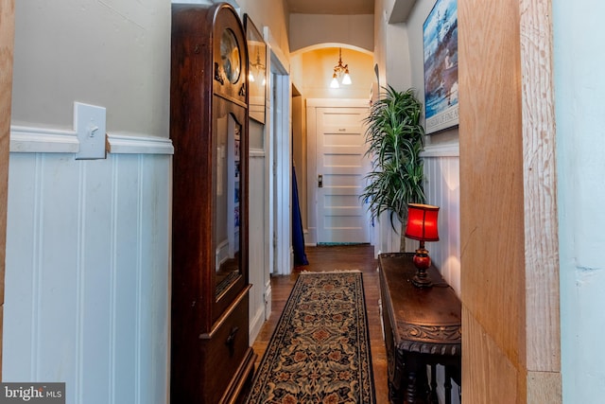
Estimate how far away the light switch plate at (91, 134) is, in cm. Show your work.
Edge pixels: (89, 104), (89, 159)
Physical size ≈ 14.0 cm
Size in pixels = 159 − 104 = 55 px
Focal length ≈ 330 px
Distance = focal length × physical size / size in pixels = 330 × 14.0 / 55 = 84.0 cm
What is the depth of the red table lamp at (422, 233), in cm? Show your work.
Edge pixels: (422, 203), (420, 286)
Physical size ≈ 39.4 cm
Size in pixels = √((422 − 420)² + (286 − 203)²) = 83 px
Distance = focal length × physical size / size in pixels = 330 × 39.4 / 83 = 156.7 cm
